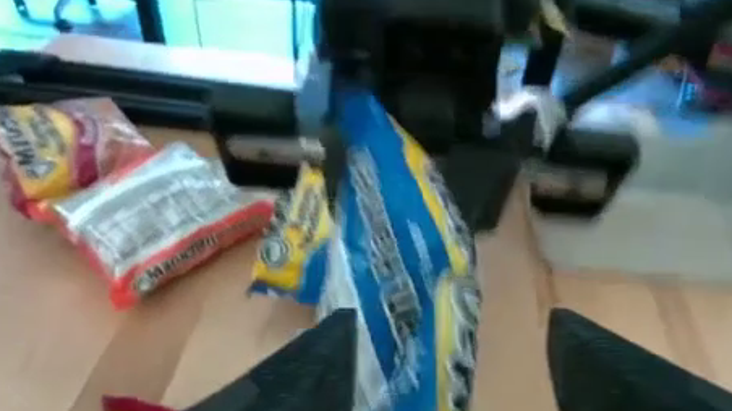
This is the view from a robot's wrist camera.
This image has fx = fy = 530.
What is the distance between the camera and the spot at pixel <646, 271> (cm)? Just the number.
39.8
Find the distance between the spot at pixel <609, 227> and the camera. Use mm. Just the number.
370
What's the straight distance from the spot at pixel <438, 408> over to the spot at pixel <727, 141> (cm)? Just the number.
45.0
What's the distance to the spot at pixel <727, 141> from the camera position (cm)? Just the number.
44.2
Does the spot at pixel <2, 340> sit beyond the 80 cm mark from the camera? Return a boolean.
False
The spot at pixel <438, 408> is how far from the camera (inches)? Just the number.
4.9
